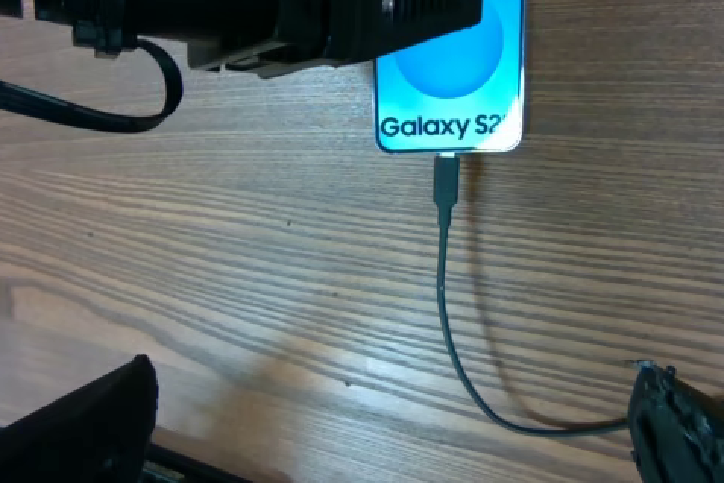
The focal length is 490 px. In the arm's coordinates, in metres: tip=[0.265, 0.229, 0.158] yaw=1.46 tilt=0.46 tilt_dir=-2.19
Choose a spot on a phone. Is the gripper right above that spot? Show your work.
Phone: pixel (451, 79)
Spot straight below the gripper: (530, 213)
Offset right in the picture ≈ -0.039 m
Offset up in the picture ≈ 0.064 m
Picture right, in the arm's axes = (cos(yaw), sin(yaw)) = (cos(1.46), sin(1.46)) = (0.111, 0.994)
Picture up, in the arm's axes = (-sin(yaw), cos(yaw)) = (-0.994, 0.111)
Move = offset right × picture right + offset up × picture up = -0.039 × (0.111, 0.994) + 0.064 × (-0.994, 0.111) = (-0.068, -0.032) m
Goal = tip + move = (0.265, 0.229) + (-0.068, -0.032) = (0.197, 0.197) m
Length of the move = √((-0.068)² + (-0.032)²) = 0.075 m
Lined up (within 0.02 m)? 0.075 ≥ 0.02, so no
